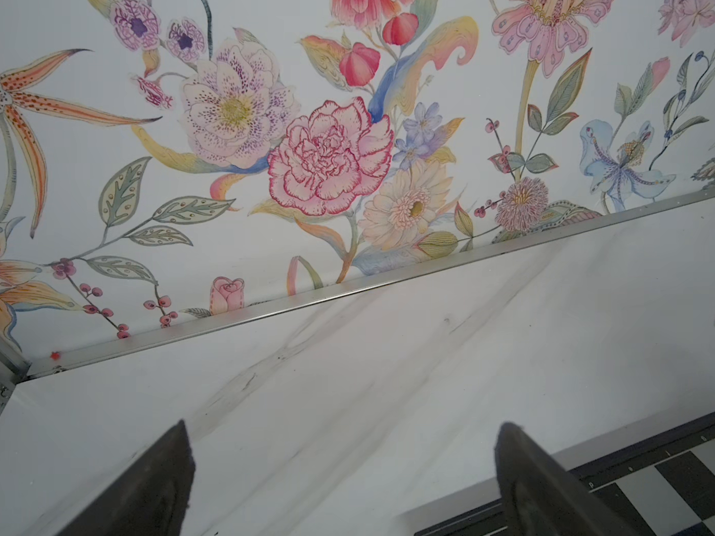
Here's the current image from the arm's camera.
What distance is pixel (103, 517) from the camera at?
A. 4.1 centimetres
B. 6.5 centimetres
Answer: B. 6.5 centimetres
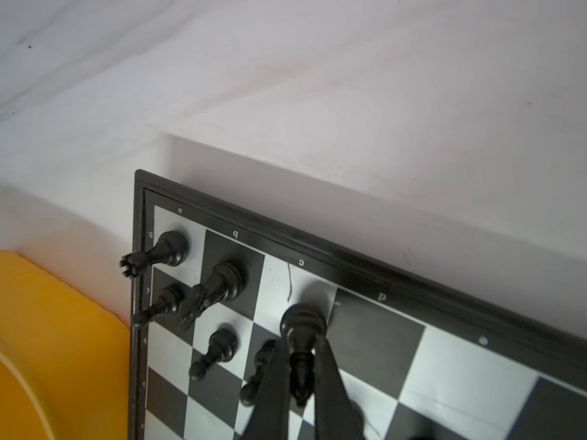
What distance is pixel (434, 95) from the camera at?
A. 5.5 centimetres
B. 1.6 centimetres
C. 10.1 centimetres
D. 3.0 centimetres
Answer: C. 10.1 centimetres
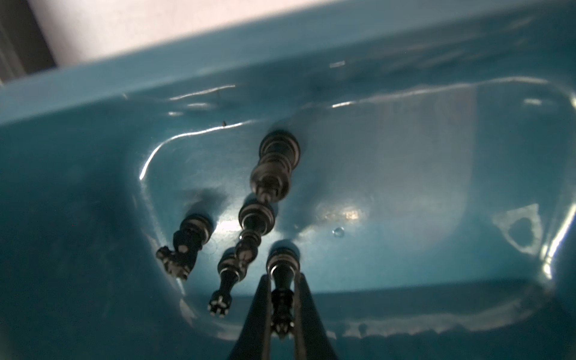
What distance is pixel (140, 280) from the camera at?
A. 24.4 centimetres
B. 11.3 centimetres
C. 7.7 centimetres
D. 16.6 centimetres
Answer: B. 11.3 centimetres
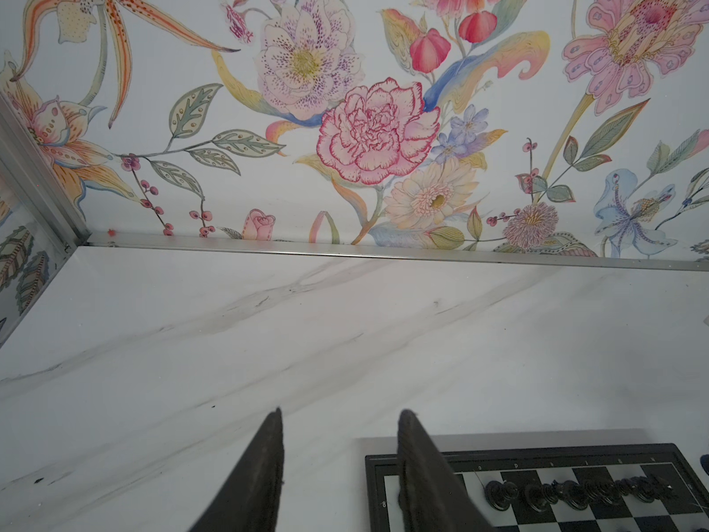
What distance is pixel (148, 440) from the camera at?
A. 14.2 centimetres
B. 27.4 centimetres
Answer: B. 27.4 centimetres
